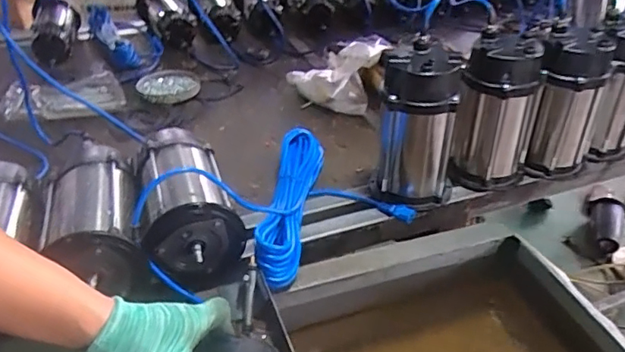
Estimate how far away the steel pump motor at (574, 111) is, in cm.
94.4
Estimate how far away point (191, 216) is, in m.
0.767
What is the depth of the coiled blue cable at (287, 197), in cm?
88.2
